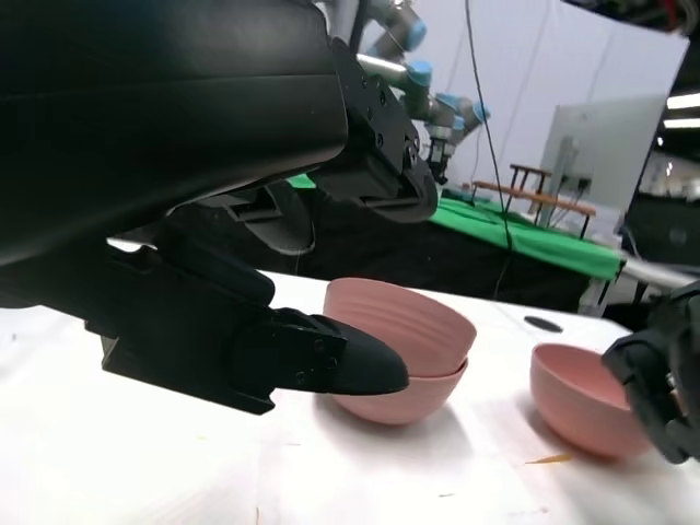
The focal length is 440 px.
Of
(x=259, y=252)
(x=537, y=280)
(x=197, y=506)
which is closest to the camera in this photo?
(x=197, y=506)

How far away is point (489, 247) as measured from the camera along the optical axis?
1040mm

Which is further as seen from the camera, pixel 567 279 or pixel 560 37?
pixel 560 37

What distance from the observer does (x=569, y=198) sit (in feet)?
5.286

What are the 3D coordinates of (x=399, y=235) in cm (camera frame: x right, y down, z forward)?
(9.9, -6.1, 98.8)

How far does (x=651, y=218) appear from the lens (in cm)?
152.9

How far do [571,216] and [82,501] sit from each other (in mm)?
1636

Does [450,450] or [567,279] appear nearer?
[450,450]

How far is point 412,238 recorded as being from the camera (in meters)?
0.994

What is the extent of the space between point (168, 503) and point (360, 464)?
0.115 metres

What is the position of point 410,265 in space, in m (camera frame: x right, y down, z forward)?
(0.127, 0.006, 1.010)

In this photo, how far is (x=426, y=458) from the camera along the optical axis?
0.980 ft

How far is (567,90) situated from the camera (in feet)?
6.739

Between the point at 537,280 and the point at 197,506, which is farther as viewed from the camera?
the point at 537,280

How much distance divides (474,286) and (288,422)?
2.724 feet

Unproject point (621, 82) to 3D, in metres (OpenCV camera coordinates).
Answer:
(1.288, -0.873, 2.081)

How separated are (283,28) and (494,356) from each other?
0.502m

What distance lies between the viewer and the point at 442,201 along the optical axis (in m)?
1.219

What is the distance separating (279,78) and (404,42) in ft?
5.835

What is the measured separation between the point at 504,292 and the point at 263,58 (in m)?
1.089

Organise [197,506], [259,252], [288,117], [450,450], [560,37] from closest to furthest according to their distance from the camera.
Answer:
1. [288,117]
2. [197,506]
3. [450,450]
4. [259,252]
5. [560,37]

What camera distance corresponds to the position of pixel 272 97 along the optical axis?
0.240 feet

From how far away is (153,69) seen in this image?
2.37 inches
